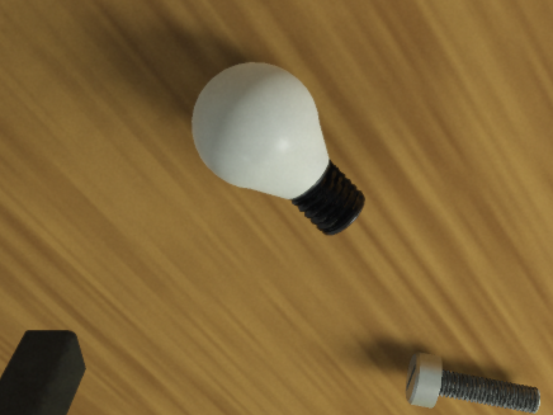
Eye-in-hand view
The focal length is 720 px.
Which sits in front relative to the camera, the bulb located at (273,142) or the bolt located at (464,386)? It's the bulb.
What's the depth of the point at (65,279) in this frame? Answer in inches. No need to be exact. Estimated at 9 inches.
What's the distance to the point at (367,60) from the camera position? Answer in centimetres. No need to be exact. 16 centimetres from the camera.
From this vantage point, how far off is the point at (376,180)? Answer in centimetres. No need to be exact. Approximately 18 centimetres.
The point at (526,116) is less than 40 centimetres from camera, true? yep
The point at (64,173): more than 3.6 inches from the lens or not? yep
